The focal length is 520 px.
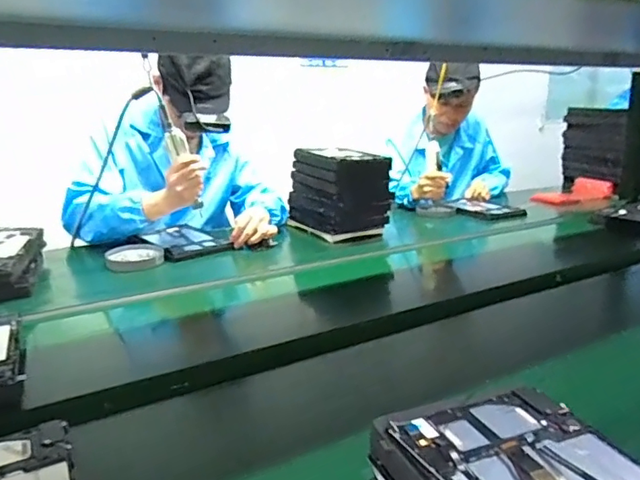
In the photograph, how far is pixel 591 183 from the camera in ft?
5.52

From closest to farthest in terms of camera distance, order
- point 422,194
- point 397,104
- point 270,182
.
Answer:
point 422,194, point 397,104, point 270,182

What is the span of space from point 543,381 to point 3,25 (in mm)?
2025

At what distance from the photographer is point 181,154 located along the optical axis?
3.473 ft

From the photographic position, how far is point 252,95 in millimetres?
1829

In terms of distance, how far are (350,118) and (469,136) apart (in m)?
0.41

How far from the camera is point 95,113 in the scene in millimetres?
1760

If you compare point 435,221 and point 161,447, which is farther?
point 435,221

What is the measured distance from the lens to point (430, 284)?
4.920 feet

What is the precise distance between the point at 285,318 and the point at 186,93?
0.66m

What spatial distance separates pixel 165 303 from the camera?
1195 millimetres

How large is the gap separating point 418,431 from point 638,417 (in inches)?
71.27

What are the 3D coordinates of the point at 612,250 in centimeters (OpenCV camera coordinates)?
(92.4, 3.2, 164.7)

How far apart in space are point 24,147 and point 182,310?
3.272 feet

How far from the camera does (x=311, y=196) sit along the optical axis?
1.27m

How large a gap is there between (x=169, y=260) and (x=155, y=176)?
12.54 inches

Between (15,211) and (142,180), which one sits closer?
(142,180)

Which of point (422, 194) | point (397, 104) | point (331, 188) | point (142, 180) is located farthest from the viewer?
point (397, 104)

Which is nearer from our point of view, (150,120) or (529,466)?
(529,466)

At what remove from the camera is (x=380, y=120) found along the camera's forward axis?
175.5cm

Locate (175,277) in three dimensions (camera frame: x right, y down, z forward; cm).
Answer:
(-31.1, 8.0, 113.6)

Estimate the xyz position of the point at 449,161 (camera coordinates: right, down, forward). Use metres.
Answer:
(0.424, -0.258, 1.713)

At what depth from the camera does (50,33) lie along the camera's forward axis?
75.3 centimetres
